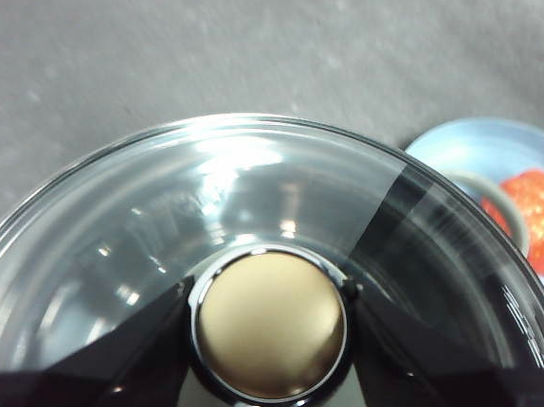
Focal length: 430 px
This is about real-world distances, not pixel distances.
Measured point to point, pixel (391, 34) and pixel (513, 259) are thirty-six centimetres apart.
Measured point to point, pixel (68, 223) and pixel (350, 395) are twelve centimetres apart.
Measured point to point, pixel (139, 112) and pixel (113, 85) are four centimetres apart.
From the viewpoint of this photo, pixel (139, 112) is forty centimetres away.
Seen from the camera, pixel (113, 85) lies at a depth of forty-one centimetres.
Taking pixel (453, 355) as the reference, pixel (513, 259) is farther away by eight centimetres.
